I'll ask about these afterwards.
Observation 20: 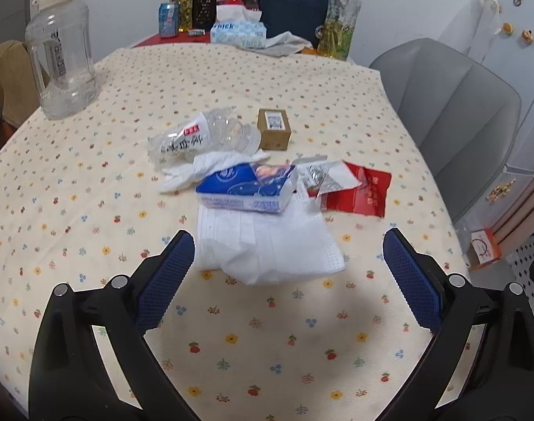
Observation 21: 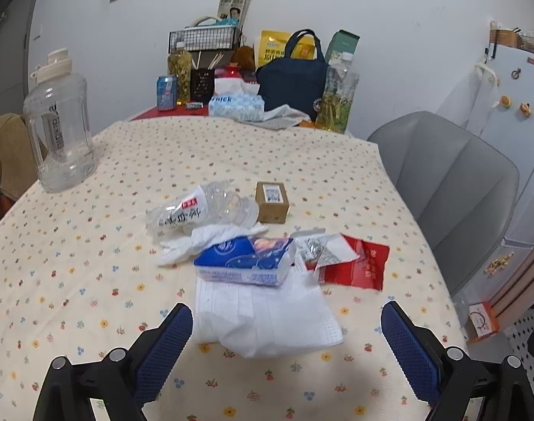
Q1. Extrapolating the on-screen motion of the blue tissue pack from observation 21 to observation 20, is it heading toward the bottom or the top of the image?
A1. The top.

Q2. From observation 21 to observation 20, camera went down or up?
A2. Down.

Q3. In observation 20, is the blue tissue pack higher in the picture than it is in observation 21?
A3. Yes.

